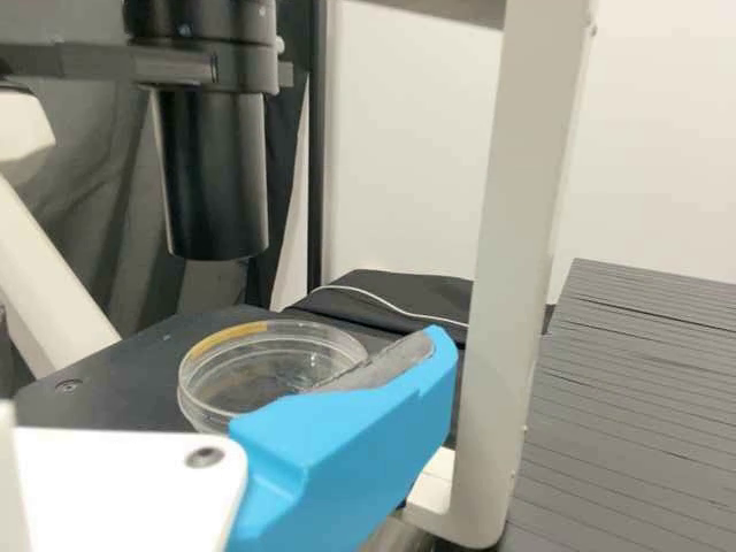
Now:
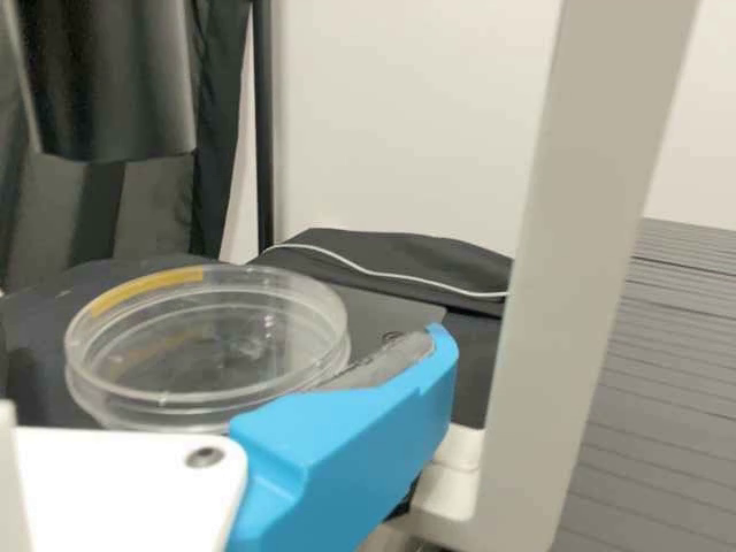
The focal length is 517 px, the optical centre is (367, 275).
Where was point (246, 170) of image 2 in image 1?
[299, 217]
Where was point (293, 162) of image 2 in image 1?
[341, 211]
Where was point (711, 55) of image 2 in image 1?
[728, 120]
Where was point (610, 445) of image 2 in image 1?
[574, 470]
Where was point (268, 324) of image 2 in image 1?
[313, 366]
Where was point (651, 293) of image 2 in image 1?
[644, 346]
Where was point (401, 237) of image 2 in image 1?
[438, 280]
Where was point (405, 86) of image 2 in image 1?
[442, 145]
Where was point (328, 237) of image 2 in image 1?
[370, 278]
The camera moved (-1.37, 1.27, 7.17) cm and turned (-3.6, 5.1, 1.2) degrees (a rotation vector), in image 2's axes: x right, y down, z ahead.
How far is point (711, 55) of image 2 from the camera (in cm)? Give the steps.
Same point in image 1: (728, 120)
Lens distortion: small
Without the rotation = (728, 120) rotated by (3.6, -5.1, -1.2) degrees = (666, 87)
Parallax in x = 666 - 711 = -45 px
Pixels from centre = 666 - 367 = 299 px
Depth = (focal length · move right - pixels from centre · move ahead) / parallax = (517 · (-1.37) - 299 · 7.17) / (-45) = (-708.29 - 2143.83) / (-45) = -2852.12 / (-45) = 63.4 cm
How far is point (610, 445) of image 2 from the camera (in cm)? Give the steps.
Same point in image 1: (574, 470)
Lens distortion: small
Without the rotation = (574, 470) rotated by (3.6, -5.1, -1.2) degrees = (522, 425)
Parallax in x = 522 - 610 = -88 px
Pixels from centre = 522 - 367 = 155 px
Depth = (focal length · move right - pixels from centre · move ahead) / parallax = (517 · (-1.37) - 155 · 7.17) / (-88) = (-708.29 - 1111.35) / (-88) = -1819.64 / (-88) = 20.7 cm
